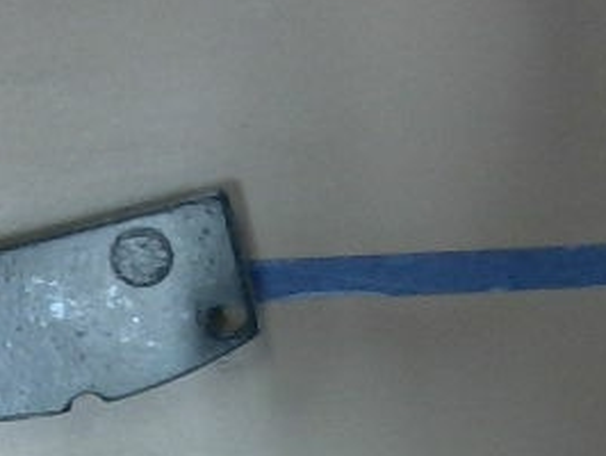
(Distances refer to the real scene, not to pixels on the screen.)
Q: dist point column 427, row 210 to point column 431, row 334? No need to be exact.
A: approx 29 millimetres
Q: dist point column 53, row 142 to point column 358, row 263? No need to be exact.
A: approx 76 millimetres
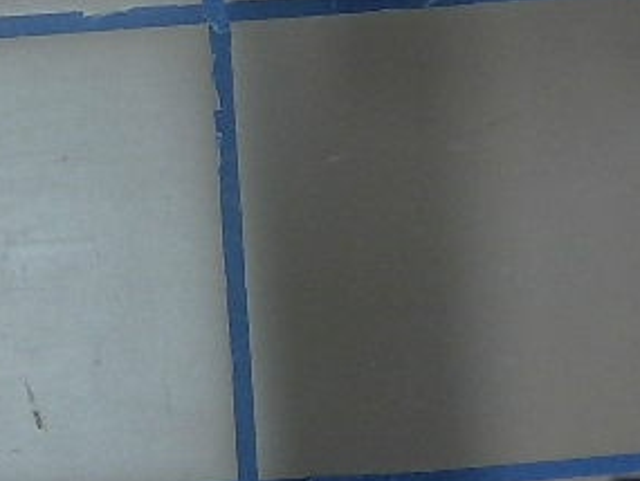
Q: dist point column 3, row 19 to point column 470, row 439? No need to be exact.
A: approx 310 millimetres
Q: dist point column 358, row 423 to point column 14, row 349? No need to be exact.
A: approx 175 millimetres
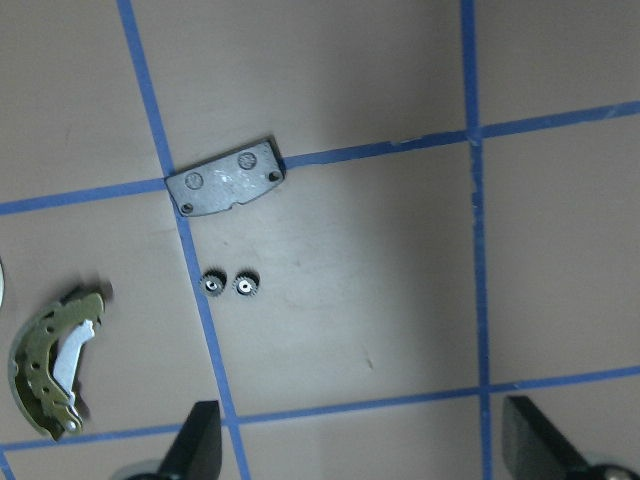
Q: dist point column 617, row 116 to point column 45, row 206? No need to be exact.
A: approx 458 millimetres
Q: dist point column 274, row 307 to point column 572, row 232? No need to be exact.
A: approx 259 millimetres
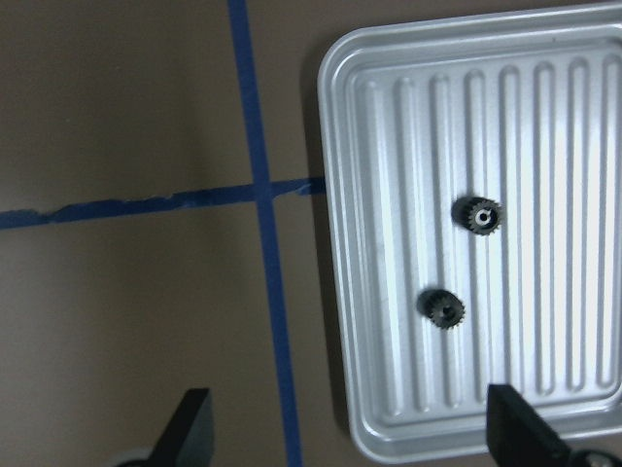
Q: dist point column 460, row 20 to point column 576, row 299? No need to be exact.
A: approx 183 millimetres
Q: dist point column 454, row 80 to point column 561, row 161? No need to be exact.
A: approx 81 millimetres
